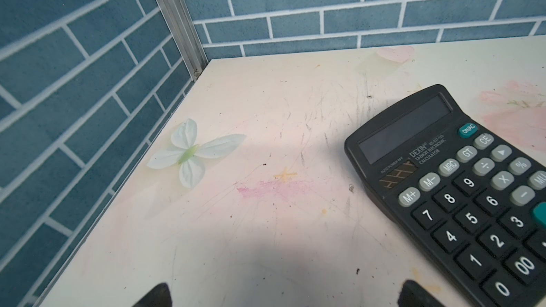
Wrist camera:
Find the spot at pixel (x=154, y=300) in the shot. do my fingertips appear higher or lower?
In the shot, the fingertips appear higher than the spot at pixel (x=154, y=300).
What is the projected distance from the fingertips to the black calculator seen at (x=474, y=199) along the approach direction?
Approx. 7.2 cm.
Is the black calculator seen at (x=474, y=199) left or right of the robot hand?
The black calculator seen at (x=474, y=199)? right.
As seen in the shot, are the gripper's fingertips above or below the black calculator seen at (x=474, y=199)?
The gripper's fingertips appear below the black calculator seen at (x=474, y=199) in the shot.
